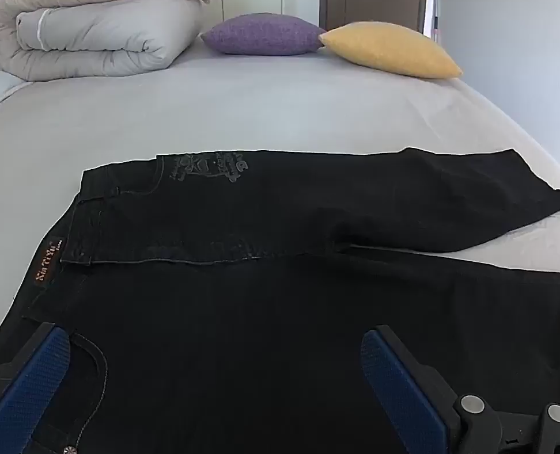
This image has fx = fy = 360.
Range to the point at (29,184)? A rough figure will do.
The camera is 49cm from the point at (29,184).
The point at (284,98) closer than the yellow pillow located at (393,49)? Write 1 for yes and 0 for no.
1
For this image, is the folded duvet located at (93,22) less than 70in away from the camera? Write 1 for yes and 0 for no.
1
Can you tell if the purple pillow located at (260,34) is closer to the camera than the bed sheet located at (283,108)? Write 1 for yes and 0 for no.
0
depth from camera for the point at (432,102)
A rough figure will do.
Its depth is about 84cm.
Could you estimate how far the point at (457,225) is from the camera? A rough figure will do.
The depth is 43cm.
